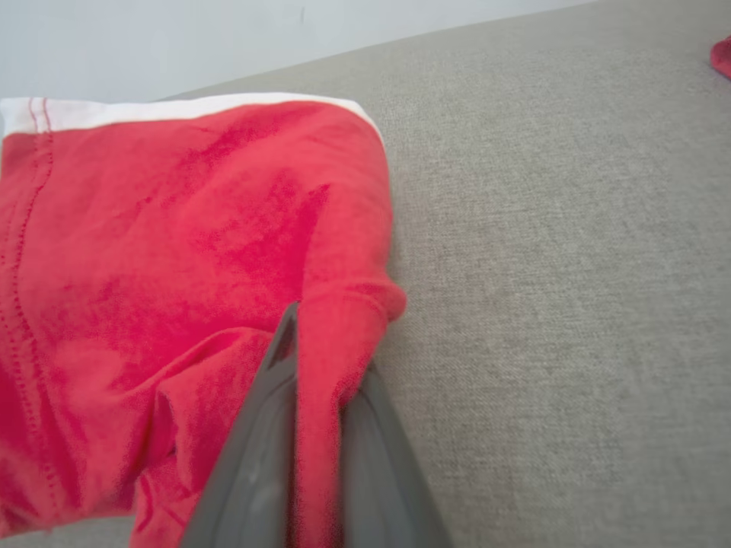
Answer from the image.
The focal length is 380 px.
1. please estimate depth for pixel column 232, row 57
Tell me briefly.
The z-distance from the camera to pixel column 232, row 57 is 0.493 meters.
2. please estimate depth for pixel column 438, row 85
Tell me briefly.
The z-distance from the camera to pixel column 438, row 85 is 0.239 meters.
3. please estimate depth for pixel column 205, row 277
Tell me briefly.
The z-distance from the camera to pixel column 205, row 277 is 0.121 meters.
